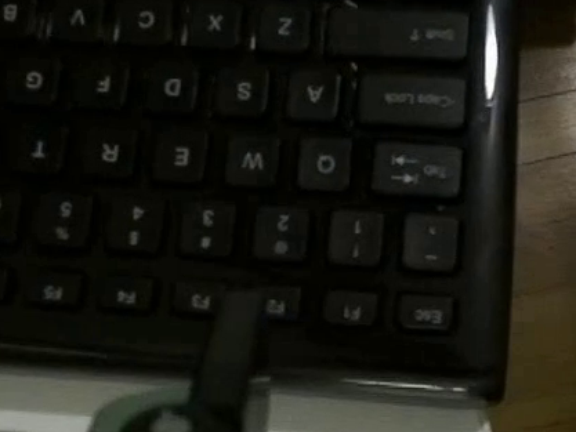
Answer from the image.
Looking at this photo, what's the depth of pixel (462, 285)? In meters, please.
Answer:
0.257 meters
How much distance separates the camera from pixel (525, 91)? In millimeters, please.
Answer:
1047 millimeters
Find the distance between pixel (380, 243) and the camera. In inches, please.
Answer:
10.2 inches
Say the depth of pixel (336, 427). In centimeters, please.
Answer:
27.2 centimeters
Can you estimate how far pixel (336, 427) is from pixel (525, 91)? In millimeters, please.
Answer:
831 millimeters
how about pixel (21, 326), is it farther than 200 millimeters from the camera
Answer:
yes
